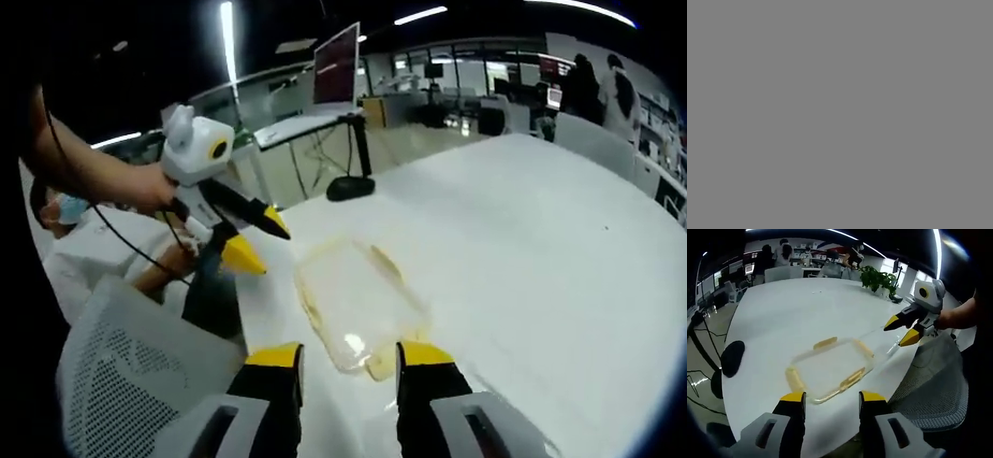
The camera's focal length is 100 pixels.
[request] What distance separates the white table at (792,310) from the camera in cm? Just the number.
[reply] 34.3
[request] Measure how far the white table at (792,310) and the spot at pixel (862,299) are from each other. [cm] Just the number.
[reply] 41.2
[request] depth from camera for the spot at pixel (901,384)
[cm] Just the number.
[reply] 19.9
[request] Is the distance from the camera to the spot at pixel (796,369) smaller than the distance from the camera to the spot at pixel (884,312)?
[reply] yes
[request] Range to the spot at pixel (800,270) in cm? Just the number.
[reply] 87.4
[request] Could you estimate how far the spot at pixel (826,410) is from the camera in cm? Just the number.
[reply] 14.5
[request] Distance of the spot at pixel (862,299) from the lens in cm? Just the number.
[reply] 55.9
[request] What distance separates the spot at pixel (774,374) from the camera in cm? Just the number.
[reply] 17.0
